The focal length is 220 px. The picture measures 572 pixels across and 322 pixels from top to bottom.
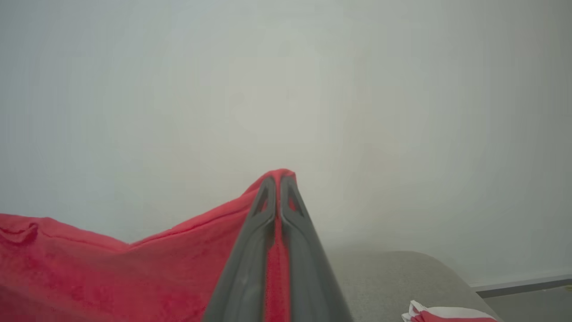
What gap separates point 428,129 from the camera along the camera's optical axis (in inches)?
20.78

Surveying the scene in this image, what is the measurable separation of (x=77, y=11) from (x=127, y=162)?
34.3 centimetres

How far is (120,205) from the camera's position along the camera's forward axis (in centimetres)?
58.8

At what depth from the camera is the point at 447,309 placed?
305 millimetres

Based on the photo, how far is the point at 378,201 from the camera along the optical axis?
1.922 ft

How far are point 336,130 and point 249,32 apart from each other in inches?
11.36

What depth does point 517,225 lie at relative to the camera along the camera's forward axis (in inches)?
24.16

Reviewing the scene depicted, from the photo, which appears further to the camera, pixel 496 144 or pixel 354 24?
pixel 496 144

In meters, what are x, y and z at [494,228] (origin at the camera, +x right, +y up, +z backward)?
(0.607, -0.151, -0.617)

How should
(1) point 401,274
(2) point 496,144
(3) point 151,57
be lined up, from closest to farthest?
1. (1) point 401,274
2. (3) point 151,57
3. (2) point 496,144

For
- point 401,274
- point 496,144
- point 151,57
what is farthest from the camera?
point 496,144

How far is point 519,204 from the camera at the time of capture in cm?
59.2

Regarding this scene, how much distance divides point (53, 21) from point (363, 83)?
0.707m

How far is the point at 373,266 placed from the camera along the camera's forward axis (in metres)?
0.448

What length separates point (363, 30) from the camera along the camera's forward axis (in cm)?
46.5

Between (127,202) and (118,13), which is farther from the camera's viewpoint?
(127,202)

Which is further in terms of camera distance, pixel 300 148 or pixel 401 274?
pixel 300 148

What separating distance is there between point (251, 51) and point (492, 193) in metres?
0.725

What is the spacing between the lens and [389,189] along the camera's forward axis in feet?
1.890

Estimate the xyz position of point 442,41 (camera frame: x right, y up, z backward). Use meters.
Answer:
(0.345, 0.302, -0.473)

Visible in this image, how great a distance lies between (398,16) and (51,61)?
789 millimetres

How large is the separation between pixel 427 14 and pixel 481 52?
0.511 ft

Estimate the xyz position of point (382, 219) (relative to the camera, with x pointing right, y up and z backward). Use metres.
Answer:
(0.263, -0.116, -0.604)
